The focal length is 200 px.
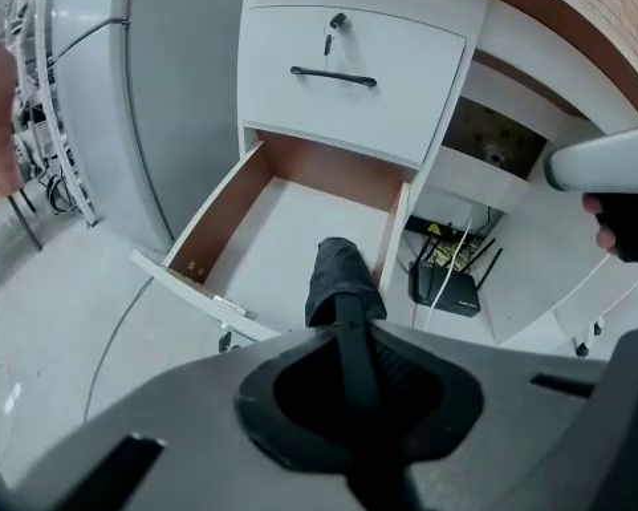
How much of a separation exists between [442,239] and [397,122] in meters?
0.841

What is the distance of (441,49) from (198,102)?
693 millimetres

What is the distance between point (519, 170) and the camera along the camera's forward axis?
54.9 centimetres

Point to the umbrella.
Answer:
[340, 280]

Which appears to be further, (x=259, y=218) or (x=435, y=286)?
(x=435, y=286)

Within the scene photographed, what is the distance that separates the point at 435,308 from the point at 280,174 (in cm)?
65.3

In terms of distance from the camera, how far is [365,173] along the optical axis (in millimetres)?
336

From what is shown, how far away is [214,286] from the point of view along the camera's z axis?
354 millimetres

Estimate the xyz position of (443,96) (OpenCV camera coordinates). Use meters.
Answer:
(0.151, -0.194, 0.168)

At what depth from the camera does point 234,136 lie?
719 mm

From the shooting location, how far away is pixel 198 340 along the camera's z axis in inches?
20.33

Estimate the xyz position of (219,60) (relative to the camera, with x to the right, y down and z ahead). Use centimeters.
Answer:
(-36.5, -63.1, 45.6)

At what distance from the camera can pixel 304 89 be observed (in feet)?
0.726

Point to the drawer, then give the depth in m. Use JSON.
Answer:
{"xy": [204, 230], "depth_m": 0.309}

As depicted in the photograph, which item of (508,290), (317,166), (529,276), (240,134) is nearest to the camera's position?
(240,134)

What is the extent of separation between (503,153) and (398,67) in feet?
2.557

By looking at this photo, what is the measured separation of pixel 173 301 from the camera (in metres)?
0.557

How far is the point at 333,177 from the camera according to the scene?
37.9cm

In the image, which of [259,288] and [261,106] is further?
[259,288]
